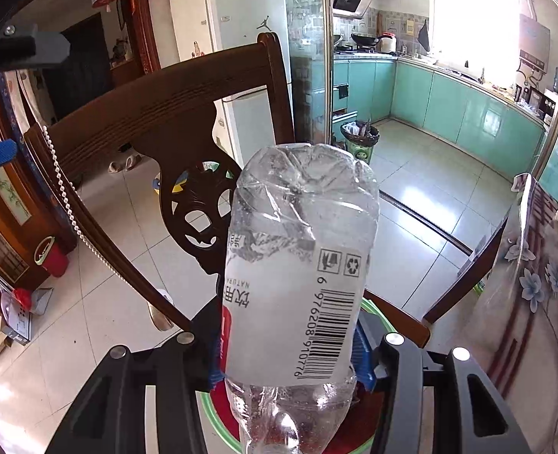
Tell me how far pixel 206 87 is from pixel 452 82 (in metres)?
2.453

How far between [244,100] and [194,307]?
1.117 metres

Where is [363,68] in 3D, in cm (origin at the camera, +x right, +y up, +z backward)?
(71.4, 139.4, -162.8)

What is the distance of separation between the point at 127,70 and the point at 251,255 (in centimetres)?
291.4

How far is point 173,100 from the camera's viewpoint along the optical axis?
27.9cm

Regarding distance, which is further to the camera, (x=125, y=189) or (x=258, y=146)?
(x=125, y=189)

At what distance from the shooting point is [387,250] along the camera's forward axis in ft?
3.699

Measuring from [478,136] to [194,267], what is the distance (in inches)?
105.56

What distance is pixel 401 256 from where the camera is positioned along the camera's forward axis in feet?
3.579

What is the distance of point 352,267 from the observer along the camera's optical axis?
0.081 m

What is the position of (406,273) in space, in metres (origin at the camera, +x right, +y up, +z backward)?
(0.622, -0.225, -1.021)

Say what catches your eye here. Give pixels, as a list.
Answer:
- clear bottle (299, 279)

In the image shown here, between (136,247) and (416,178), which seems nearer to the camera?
(136,247)

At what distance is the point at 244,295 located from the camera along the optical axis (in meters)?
0.082

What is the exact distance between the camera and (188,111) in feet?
0.989

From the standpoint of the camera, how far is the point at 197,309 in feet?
3.325

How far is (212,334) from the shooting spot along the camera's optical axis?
0.083 meters

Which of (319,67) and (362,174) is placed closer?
(362,174)
